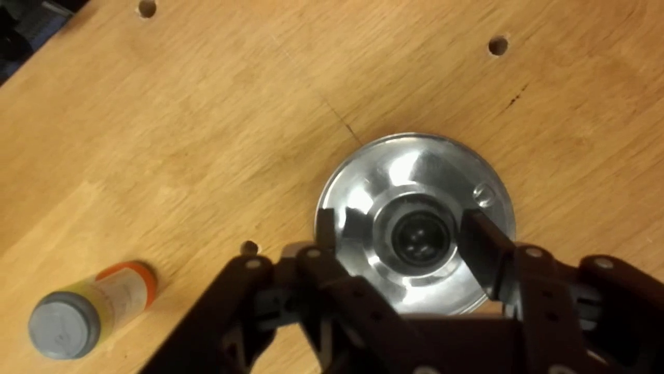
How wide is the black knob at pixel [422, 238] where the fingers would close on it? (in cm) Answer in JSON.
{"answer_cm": 2.4}
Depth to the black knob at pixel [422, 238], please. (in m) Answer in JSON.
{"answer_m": 0.173}
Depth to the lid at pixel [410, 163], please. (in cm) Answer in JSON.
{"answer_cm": 17.9}
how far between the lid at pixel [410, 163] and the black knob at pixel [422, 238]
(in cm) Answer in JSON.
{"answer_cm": 3.5}
